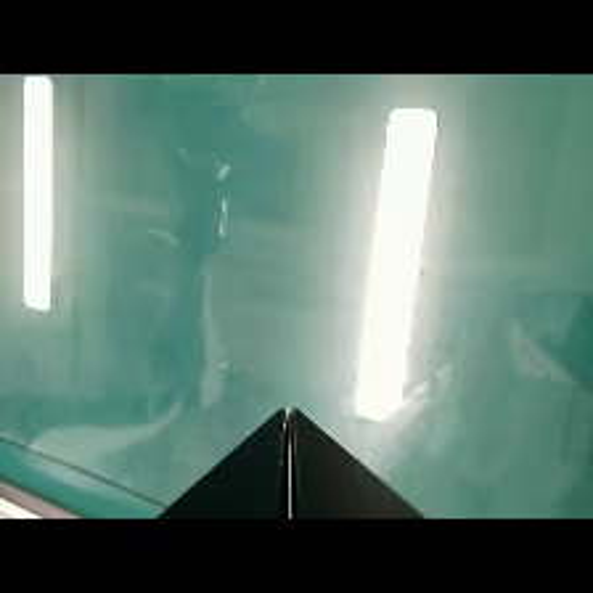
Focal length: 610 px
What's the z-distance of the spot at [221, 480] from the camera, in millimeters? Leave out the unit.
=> 121
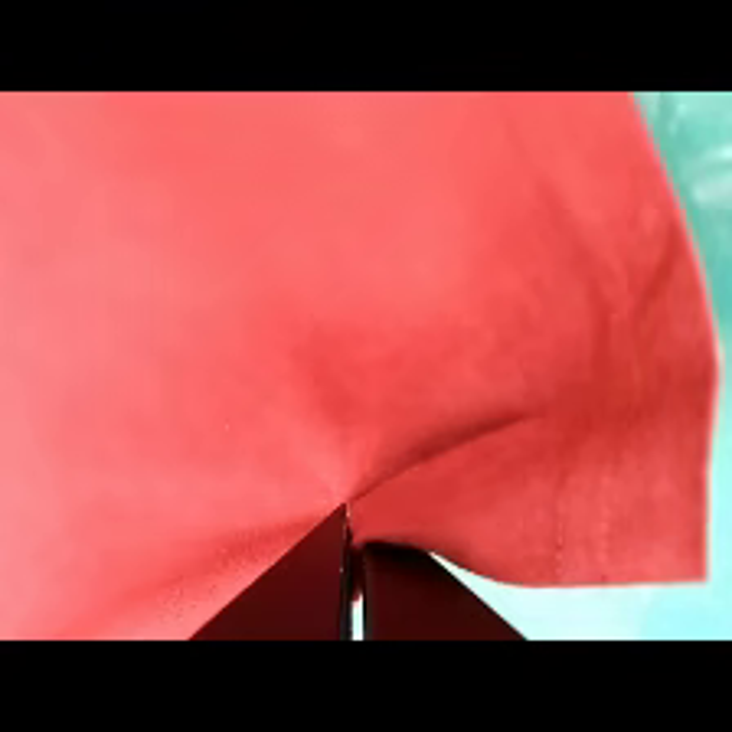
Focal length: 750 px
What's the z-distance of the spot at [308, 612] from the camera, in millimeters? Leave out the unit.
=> 115
